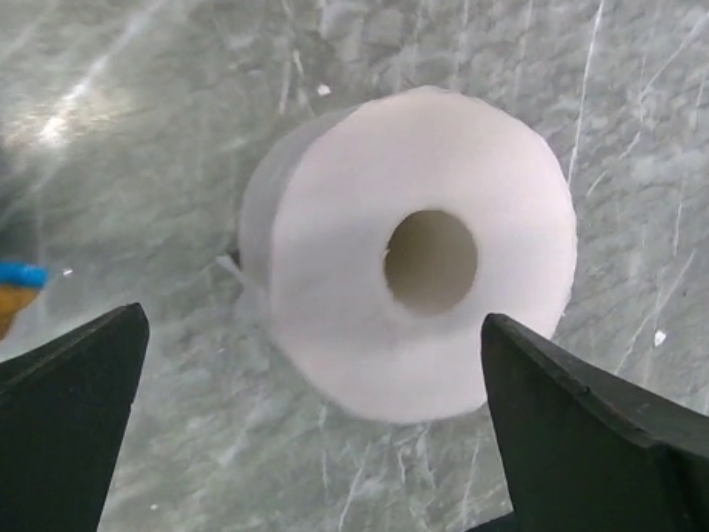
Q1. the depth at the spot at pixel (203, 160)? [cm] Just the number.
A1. 27.1

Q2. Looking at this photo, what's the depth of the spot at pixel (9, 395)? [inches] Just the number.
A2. 3.5

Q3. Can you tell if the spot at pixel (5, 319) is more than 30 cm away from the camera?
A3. No

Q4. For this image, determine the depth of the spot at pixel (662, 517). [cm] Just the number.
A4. 6.7

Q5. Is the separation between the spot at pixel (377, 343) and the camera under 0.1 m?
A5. No

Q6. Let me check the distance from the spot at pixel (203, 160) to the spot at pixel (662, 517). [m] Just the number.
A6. 0.240

